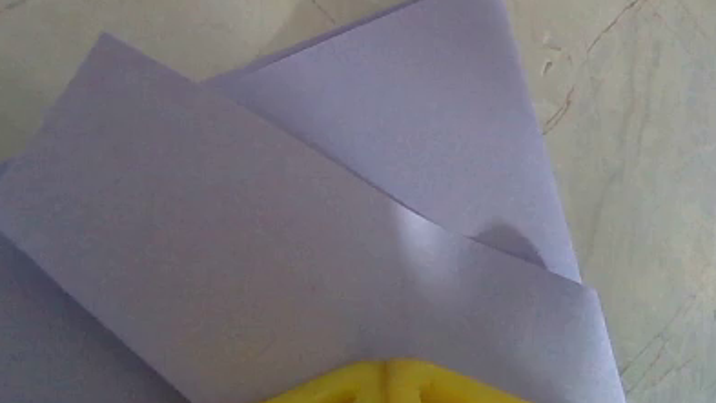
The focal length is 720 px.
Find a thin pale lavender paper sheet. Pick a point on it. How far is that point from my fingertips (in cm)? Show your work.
Where the fingertips would meet: pixel (385, 401), depth ≈ 9.3 cm
Thin pale lavender paper sheet: pixel (254, 268), depth ≈ 7.8 cm
Forward = object depth - fingertip depth = 7.8 - 9.3 = -1.5 cm
Right of the fingertips ≈ -1.4 cm
Down from the fingertips ≈ -2.0 cm
Total distance = √(forward² + right² + down²) = √((-1.5)² + (-1.4)² + (-2.0)²) = 2.9 cm
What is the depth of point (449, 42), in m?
0.10
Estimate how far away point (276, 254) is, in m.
0.08
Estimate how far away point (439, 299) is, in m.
0.10
